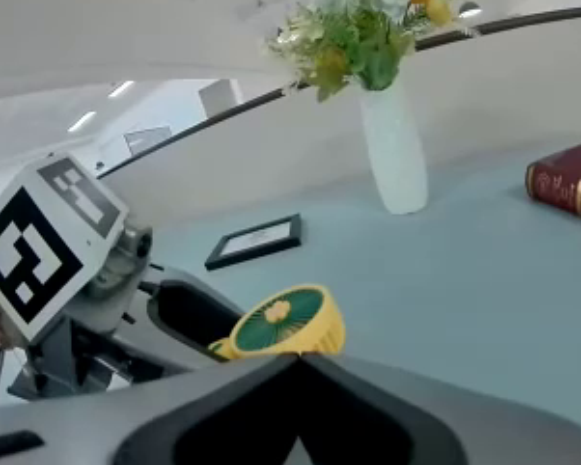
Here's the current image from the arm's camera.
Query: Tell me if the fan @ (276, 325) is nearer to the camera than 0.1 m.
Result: no
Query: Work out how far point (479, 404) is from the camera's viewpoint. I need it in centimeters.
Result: Estimated at 6.4 cm.
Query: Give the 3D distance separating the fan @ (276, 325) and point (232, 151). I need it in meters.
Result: About 0.648 m.
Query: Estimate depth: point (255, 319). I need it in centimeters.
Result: Point (255, 319) sits about 20.4 cm away.
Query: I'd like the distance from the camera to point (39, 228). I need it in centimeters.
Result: Looks like 11.4 cm.
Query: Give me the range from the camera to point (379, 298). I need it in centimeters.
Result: It's 25.5 cm away.
